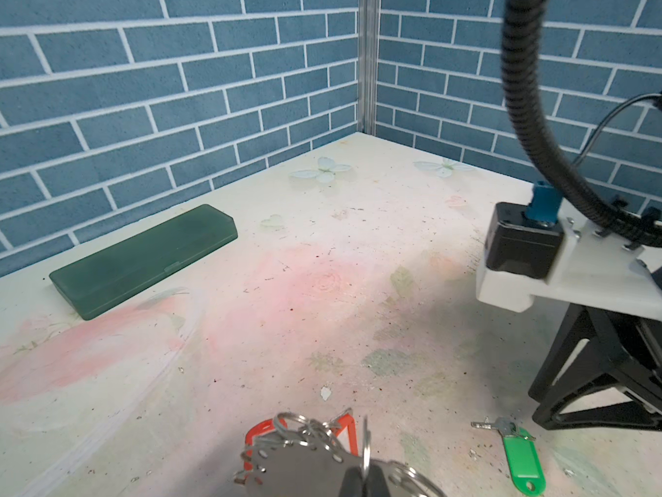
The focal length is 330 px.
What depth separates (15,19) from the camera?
0.41m

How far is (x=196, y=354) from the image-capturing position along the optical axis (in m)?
0.32

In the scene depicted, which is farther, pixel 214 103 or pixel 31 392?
pixel 214 103

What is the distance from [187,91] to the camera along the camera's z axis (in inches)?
21.66

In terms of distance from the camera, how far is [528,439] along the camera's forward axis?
23.2 centimetres

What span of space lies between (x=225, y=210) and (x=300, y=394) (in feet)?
1.12

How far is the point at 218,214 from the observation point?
477mm

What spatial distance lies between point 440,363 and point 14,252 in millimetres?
543

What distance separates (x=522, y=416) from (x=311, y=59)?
2.236ft

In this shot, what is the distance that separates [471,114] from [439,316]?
0.50m

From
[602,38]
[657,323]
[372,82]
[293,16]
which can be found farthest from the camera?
[372,82]

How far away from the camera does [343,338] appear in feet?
1.08

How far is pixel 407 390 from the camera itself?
0.911 feet

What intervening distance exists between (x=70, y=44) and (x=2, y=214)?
204mm

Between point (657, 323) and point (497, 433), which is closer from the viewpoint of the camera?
point (657, 323)

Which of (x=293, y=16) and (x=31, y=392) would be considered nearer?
(x=31, y=392)

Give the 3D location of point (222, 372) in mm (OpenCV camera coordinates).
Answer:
(-100, 109, 306)

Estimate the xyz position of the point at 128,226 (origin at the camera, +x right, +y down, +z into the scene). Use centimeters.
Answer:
(-29.0, -2.6, 51.6)

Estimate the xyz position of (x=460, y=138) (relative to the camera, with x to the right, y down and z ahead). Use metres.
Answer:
(0.284, -0.217, 0.723)

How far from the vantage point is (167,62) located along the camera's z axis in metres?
0.52

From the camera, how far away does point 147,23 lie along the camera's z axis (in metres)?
0.49

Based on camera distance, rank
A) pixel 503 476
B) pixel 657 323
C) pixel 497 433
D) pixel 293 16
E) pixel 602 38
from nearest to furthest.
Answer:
1. pixel 657 323
2. pixel 503 476
3. pixel 497 433
4. pixel 602 38
5. pixel 293 16

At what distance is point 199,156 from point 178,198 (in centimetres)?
7.4
